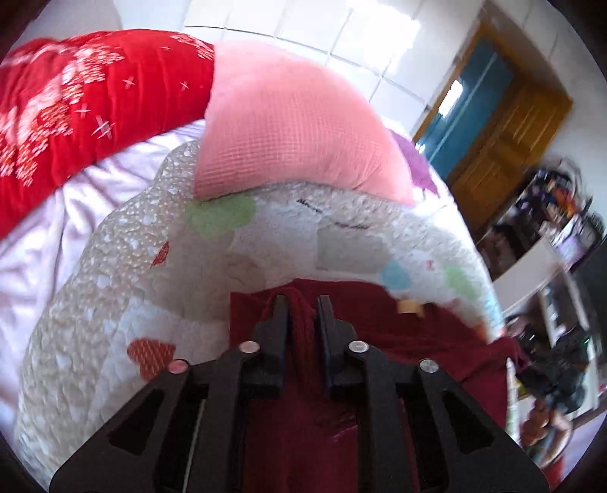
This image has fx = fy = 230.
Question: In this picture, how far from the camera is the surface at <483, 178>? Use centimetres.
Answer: 195.4 cm

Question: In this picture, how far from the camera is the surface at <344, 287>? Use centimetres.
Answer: 26.4 cm

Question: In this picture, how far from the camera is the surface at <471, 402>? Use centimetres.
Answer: 4.4 cm

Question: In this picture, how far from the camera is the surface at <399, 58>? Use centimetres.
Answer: 119.4 cm

